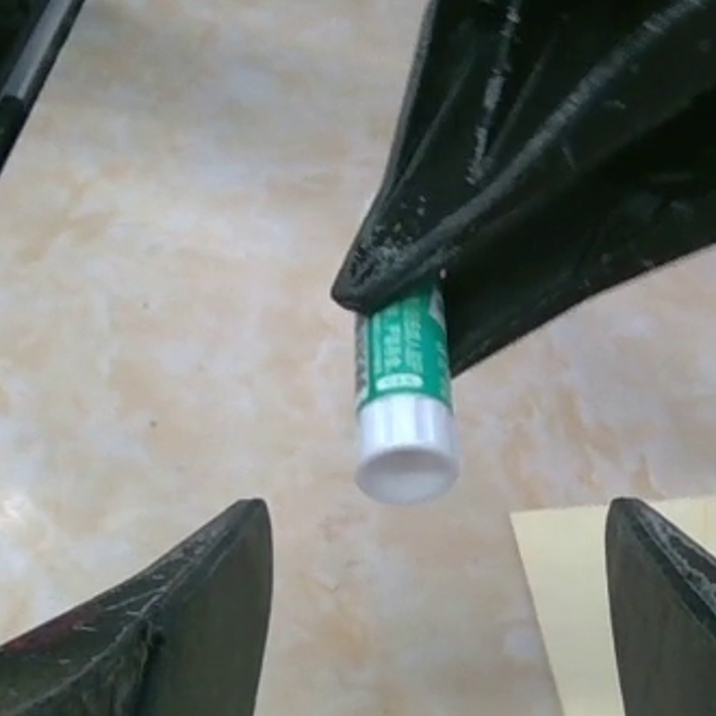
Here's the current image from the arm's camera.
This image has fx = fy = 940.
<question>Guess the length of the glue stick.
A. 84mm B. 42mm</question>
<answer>B</answer>
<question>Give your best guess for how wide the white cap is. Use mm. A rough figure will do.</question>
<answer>17mm</answer>
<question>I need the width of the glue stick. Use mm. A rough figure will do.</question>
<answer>17mm</answer>
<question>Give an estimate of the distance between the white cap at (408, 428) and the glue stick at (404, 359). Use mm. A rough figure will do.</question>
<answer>17mm</answer>
